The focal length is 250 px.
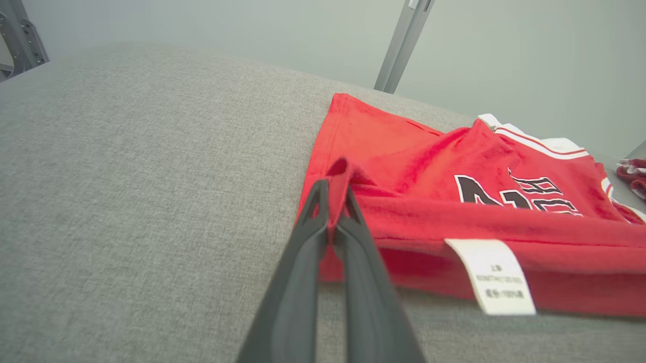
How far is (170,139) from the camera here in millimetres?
205

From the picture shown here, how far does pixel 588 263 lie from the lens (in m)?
0.126

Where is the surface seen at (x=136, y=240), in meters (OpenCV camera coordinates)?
(-0.112, 0.041, 0.143)

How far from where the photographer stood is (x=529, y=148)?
320 mm

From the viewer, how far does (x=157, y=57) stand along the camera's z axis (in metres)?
0.320

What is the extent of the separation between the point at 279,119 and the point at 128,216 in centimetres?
15.6

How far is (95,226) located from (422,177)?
0.249m

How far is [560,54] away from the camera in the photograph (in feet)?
2.135

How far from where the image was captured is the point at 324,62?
0.688m

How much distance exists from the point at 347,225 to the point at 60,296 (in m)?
0.154

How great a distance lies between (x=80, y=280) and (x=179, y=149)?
109 millimetres

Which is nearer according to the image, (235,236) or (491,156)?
(235,236)

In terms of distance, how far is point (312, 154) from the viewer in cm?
22.4

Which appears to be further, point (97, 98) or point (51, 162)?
point (97, 98)

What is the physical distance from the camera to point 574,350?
6.05 inches

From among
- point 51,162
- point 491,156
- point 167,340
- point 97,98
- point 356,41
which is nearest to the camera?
point 167,340

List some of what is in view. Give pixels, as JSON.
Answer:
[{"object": "white label", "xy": [497, 274]}]

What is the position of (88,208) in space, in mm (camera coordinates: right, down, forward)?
(-149, 23, 150)
